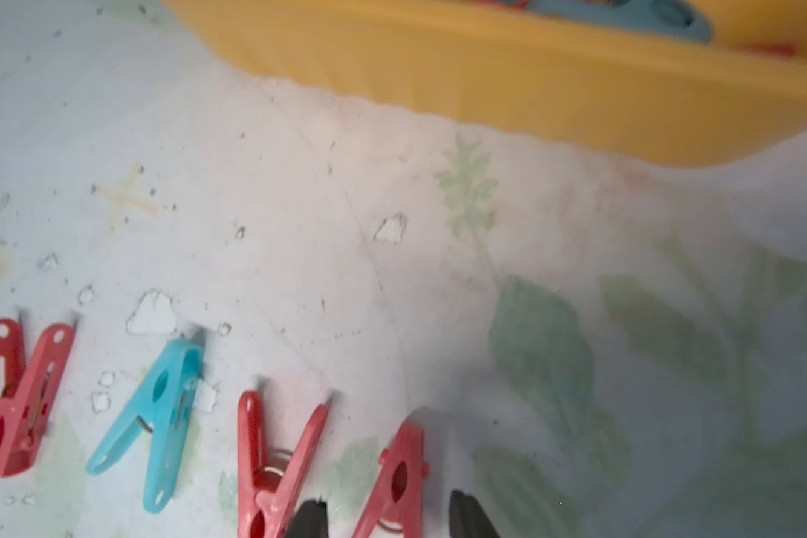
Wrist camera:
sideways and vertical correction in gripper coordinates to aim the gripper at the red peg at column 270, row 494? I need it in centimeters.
3.6 cm to the left; 3.0 cm down
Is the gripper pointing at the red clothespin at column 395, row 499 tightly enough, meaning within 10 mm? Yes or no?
no
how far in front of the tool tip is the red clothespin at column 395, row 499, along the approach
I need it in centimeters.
2.4 cm
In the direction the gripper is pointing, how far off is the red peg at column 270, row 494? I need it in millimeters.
28 mm
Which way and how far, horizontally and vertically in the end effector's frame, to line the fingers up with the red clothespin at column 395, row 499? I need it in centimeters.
0.4 cm to the right; 2.7 cm down
